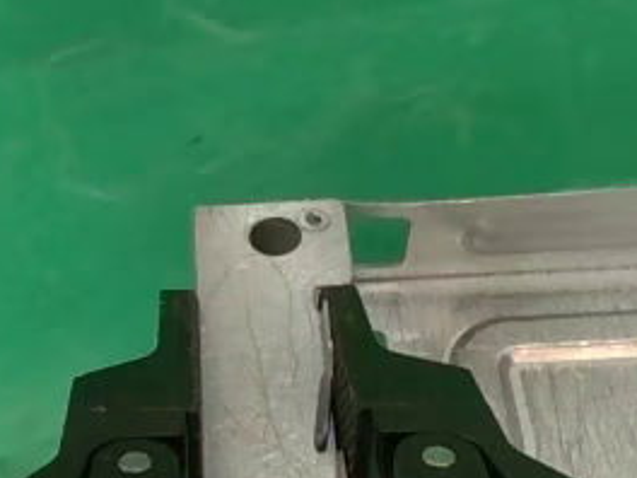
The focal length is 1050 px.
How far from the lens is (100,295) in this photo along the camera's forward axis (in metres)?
0.23

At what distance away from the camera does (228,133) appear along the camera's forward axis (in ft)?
0.82

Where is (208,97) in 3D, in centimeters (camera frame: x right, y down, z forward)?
(-2.7, -3.4, 25.5)

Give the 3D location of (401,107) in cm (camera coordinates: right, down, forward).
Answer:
(1.8, -3.0, 25.0)

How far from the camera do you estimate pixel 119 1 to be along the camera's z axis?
0.27 metres

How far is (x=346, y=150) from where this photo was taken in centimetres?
24.6

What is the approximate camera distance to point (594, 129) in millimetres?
243

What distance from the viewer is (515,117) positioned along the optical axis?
0.25 metres

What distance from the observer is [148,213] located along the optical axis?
0.24 metres

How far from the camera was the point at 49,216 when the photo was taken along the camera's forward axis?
243 mm

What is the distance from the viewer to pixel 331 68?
0.26m

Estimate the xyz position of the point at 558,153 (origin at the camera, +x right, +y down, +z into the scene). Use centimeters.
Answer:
(5.2, -1.8, 24.1)
